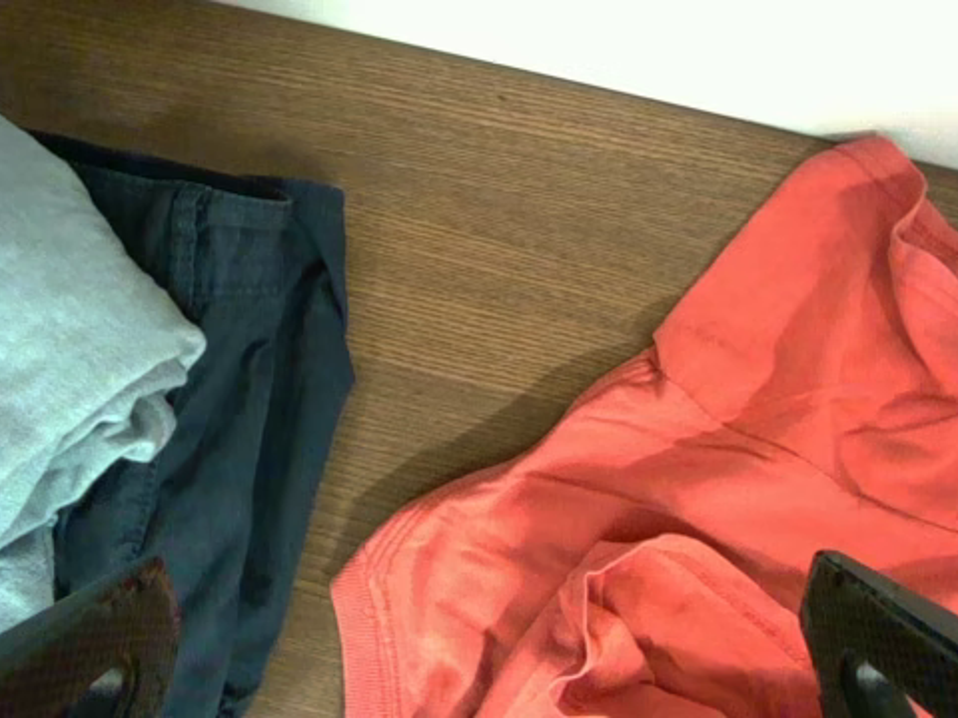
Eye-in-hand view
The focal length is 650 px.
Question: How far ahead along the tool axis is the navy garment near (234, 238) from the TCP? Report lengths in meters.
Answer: ~0.163 m

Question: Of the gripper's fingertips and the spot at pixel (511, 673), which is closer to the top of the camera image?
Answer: the gripper's fingertips

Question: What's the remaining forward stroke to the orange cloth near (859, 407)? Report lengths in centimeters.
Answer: ~17.7 cm

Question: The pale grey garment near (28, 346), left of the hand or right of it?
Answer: left

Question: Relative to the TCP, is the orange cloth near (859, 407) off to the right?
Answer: yes

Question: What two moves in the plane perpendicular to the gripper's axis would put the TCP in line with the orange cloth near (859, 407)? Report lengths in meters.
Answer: right 0.162 m / down 0.072 m

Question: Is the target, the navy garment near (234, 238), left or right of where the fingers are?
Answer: left

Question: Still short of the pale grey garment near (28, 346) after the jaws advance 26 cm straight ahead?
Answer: no

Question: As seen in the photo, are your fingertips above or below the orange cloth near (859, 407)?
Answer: below

